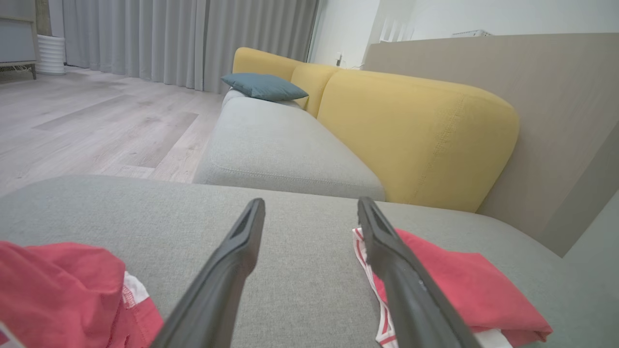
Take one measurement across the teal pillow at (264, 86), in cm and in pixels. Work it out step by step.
Actual span ≈ 66.0 cm
Opposite edges: (221, 78), (308, 95)
Span in pixels = √((308 − 221)² + (95 − 78)²) = 89 px
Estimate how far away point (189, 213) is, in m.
0.33
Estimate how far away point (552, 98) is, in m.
0.65
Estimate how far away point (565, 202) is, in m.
0.60
